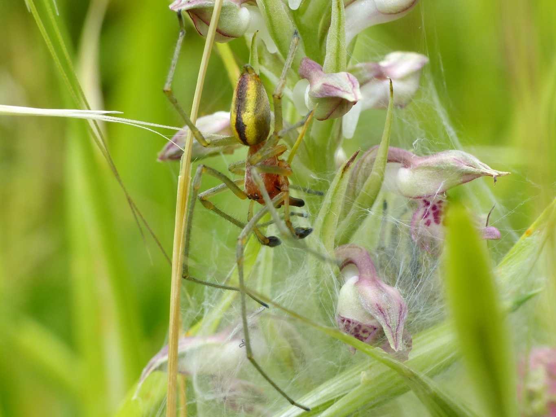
Query: Give the depth of the narrow pointed leaf located at (370,182) relative to the camera. Answer in a sentence.
Result: It's about 72 millimeters away.
Query: Between the narrow pointed leaf located at (370,182) and the spider located at (255,173), how far is it? Tell me briefly.
Result: Roughly 11 millimeters in a straight line.
Query: Can you tell how far the pink and white flower located at (371,304) is from the camera? Tell me briefly.
Result: Around 68 millimeters.
